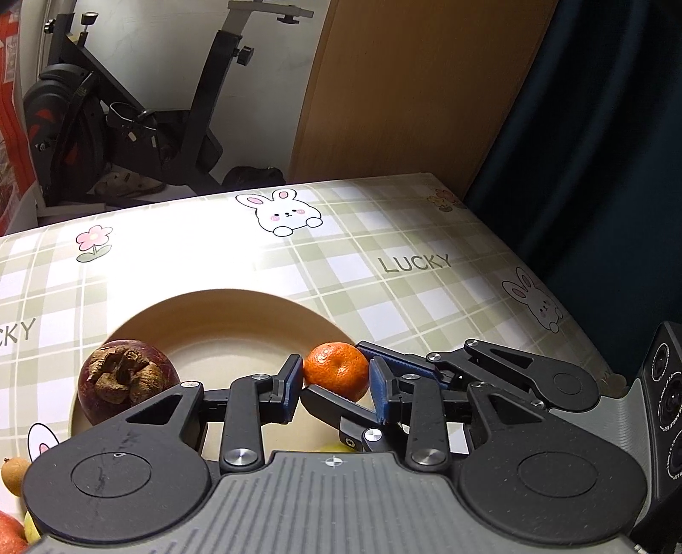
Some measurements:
Point [466, 84] — depth, in metres? Roughly is fine. -> 0.38 meters.
How much is the distance from point [482, 244] to point [269, 338], in metres? Roughly is fine. -> 0.31 meters.
Quick one: depth of point [317, 93], in metres? Roughly is fine. -> 0.41 meters.
I need to know which of point [148, 235] and point [148, 48] is farther from the camera. -> Point [148, 48].
